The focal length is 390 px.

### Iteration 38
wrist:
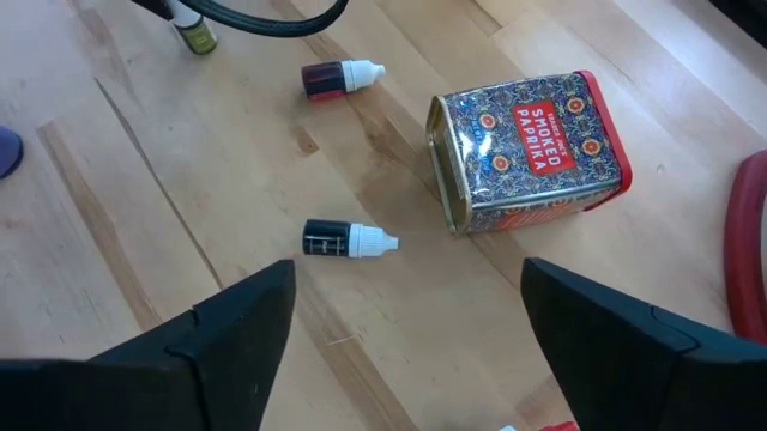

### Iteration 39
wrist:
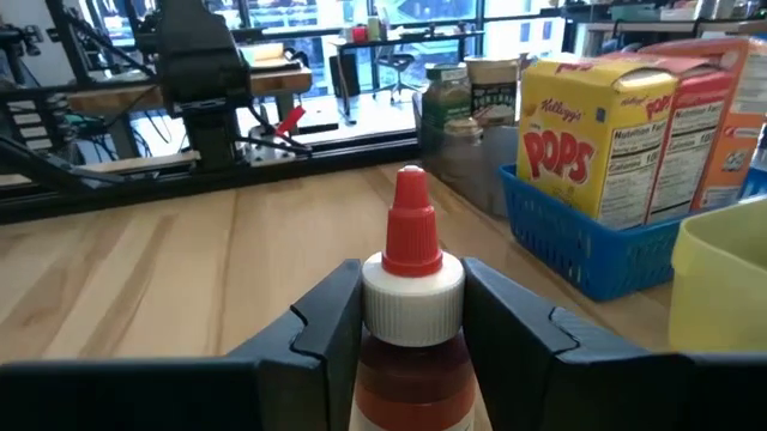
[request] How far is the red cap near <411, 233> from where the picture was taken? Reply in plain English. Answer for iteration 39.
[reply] Approximately 9 cm.
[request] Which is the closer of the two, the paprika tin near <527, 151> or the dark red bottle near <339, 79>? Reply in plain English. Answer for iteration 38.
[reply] The closer one is the paprika tin.
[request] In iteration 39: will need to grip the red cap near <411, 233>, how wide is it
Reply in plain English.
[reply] About 1 cm, judging by the image.
